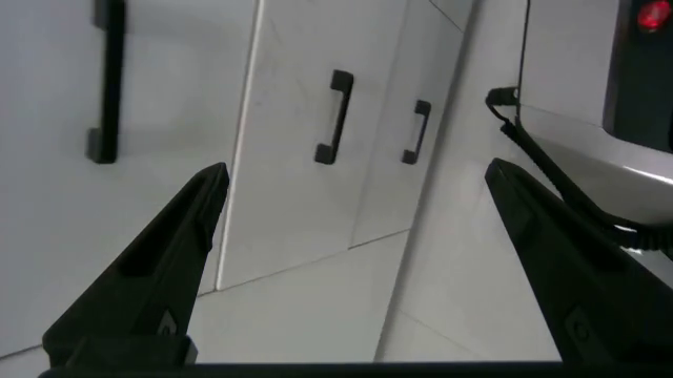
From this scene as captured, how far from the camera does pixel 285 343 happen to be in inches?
17.47

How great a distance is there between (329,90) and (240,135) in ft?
0.36

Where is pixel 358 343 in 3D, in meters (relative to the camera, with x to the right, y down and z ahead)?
(0.040, 0.263, 0.601)

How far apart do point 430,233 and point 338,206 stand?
37.2cm

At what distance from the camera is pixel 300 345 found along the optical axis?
0.47m

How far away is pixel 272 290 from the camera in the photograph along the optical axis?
39.0cm

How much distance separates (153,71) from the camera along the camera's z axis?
0.760 ft

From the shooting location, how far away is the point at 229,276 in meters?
0.34

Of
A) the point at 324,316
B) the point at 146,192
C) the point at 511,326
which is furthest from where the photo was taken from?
the point at 511,326

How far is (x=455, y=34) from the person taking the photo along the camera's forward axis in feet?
1.68

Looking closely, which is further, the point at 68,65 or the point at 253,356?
the point at 253,356

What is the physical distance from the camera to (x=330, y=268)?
1.511 ft

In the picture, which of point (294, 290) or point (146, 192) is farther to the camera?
point (294, 290)

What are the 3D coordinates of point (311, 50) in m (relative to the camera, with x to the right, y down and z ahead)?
(-0.022, -0.135, 0.322)

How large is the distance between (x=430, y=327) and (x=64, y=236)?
0.69m

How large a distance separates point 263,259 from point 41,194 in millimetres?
199

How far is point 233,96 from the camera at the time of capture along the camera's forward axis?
280mm

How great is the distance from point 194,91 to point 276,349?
0.33 metres

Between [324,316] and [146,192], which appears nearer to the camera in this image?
[146,192]

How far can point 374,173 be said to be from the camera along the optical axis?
18.26 inches

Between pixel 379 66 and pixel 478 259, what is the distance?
44.9 centimetres

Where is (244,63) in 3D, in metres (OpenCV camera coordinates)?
(-0.074, -0.107, 0.278)

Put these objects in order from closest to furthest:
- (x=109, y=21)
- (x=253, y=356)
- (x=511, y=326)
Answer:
(x=109, y=21) < (x=253, y=356) < (x=511, y=326)
